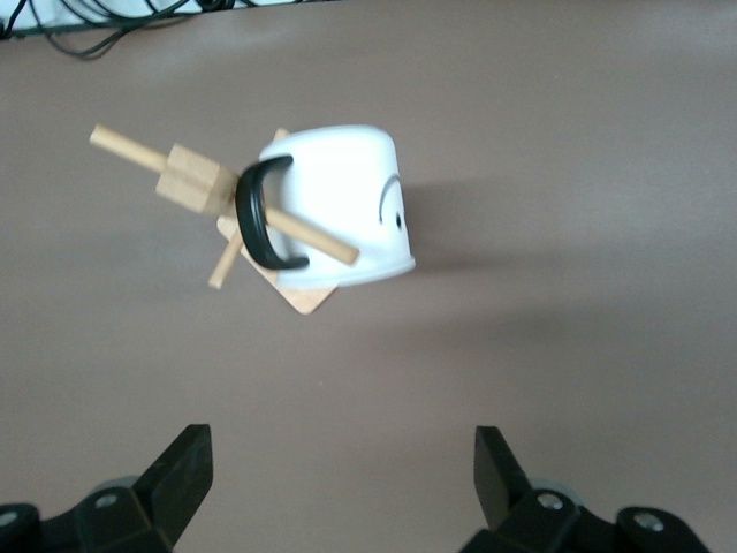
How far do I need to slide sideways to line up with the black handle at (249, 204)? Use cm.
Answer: 5 cm left
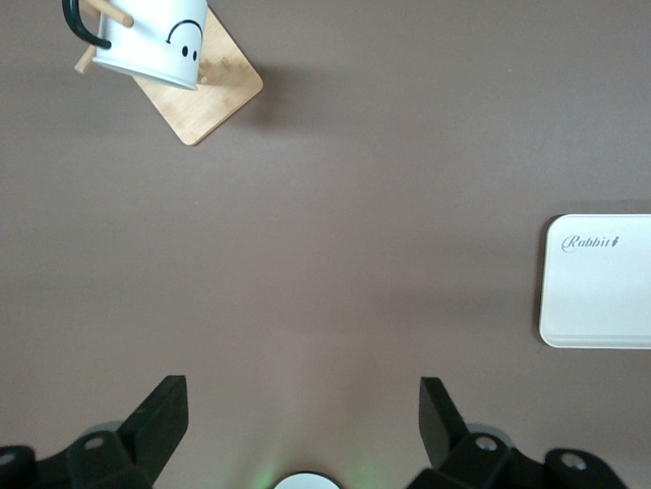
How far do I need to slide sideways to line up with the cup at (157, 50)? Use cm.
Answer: 14 cm left
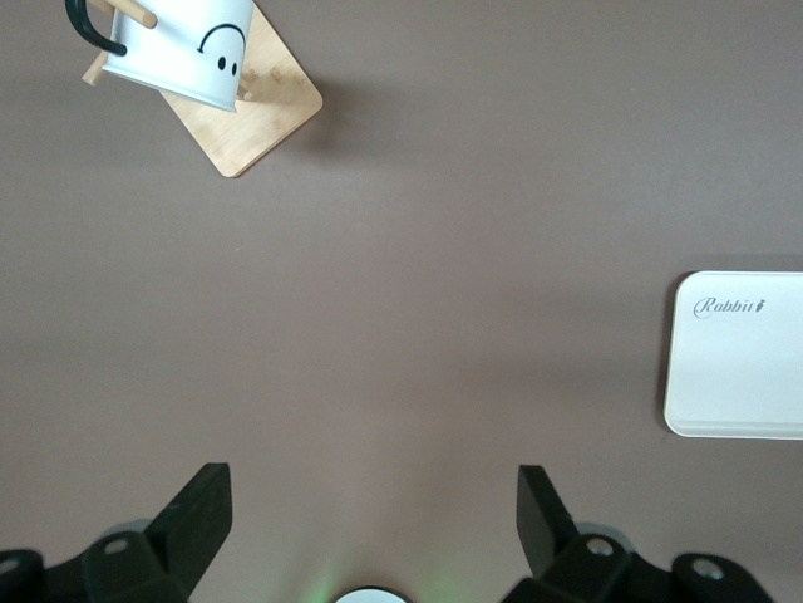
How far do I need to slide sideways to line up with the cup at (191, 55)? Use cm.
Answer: 13 cm left
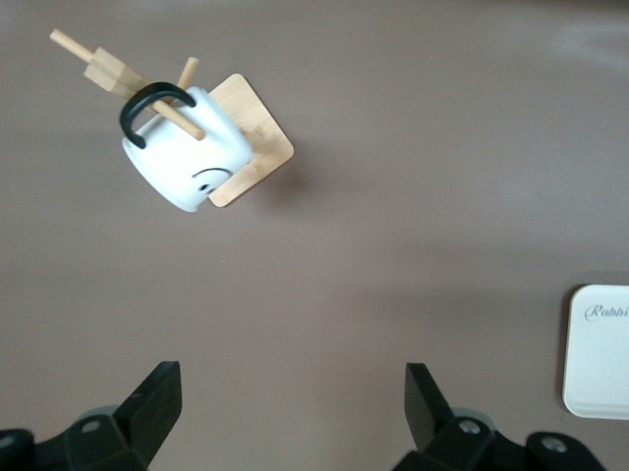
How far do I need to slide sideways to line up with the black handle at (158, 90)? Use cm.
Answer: 12 cm left
